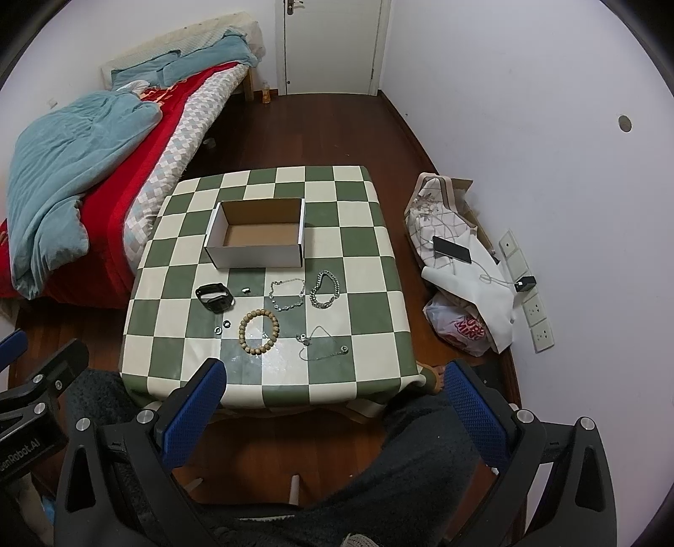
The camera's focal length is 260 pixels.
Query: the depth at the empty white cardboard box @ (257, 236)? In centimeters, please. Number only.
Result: 51.7
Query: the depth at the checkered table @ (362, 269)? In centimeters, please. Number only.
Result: 49.3
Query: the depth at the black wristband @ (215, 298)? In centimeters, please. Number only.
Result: 41.3
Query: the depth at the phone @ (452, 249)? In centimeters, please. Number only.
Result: 83.3
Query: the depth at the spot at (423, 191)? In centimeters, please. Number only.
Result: 86.4
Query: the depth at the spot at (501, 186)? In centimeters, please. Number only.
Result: 78.3
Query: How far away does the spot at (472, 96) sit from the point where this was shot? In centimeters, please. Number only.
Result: 78.7
